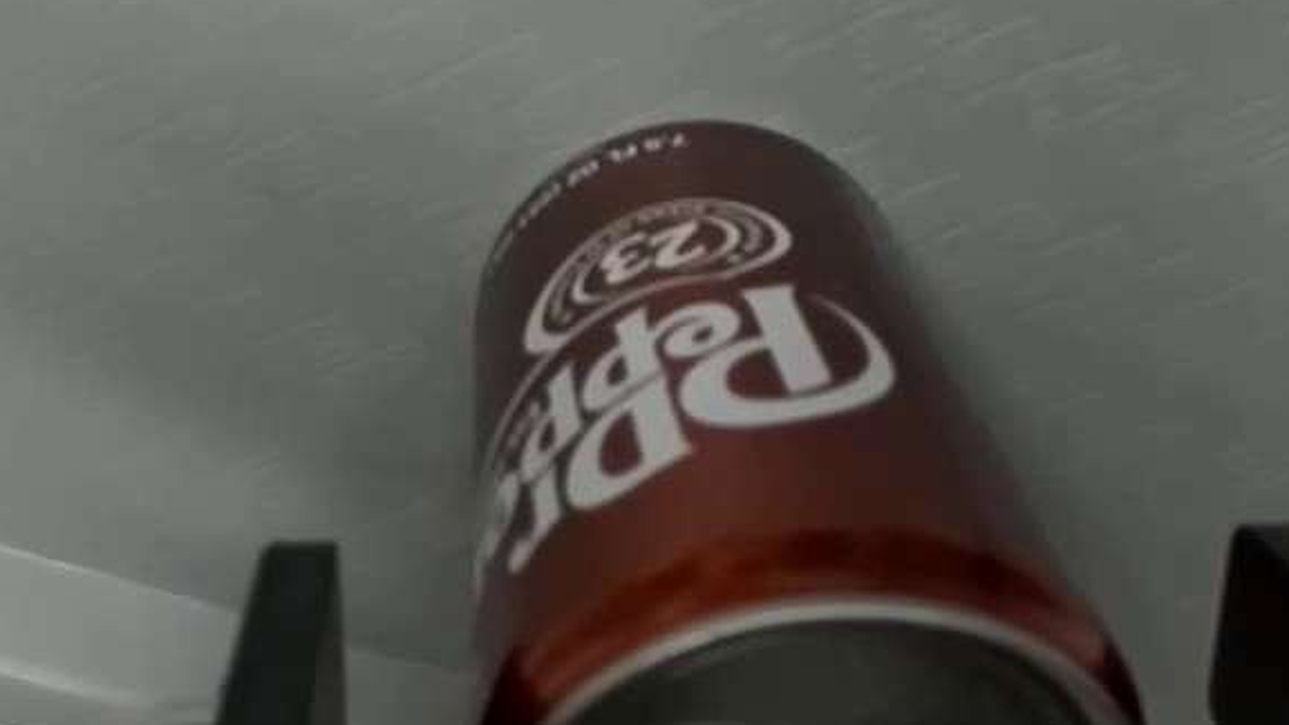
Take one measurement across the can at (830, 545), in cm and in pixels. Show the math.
Real size ≈ 5.0 cm
Endpoints: (477, 545), (1043, 545)
Size in pixels = 1043 - 477 = 566 px
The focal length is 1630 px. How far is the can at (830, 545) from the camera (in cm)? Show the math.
Distance = focal length · real size / size in pixels = 1630 · 5.0 / 566 = 14.4 cm
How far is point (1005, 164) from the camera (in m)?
0.21
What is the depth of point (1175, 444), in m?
0.23
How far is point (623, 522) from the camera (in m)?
0.14
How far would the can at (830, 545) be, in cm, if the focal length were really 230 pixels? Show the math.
Distance = focal length · real size / size in pixels = 230 · 5.0 / 566 = 2.0 cm
